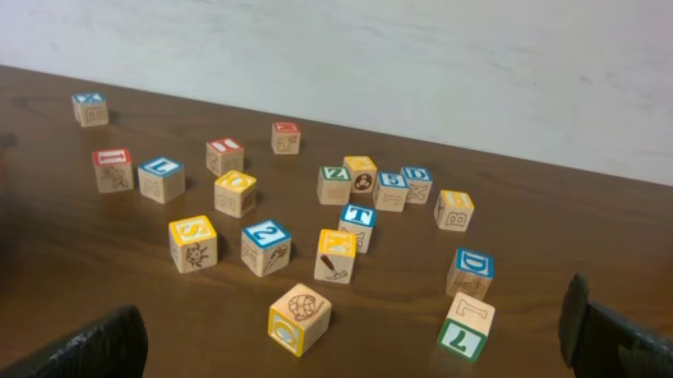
Point (293, 91) is how far from the camera? Answer: It's about 23.7 inches away.
Point (88, 180) from point (658, 114), distance? Answer: I'd say 28.5 inches.
distance from camera to point (530, 181)? Answer: I'd say 22.0 inches.
Which has more distance from the camera: point (658, 114) or point (87, 153)? Answer: Point (658, 114) is the more distant one.
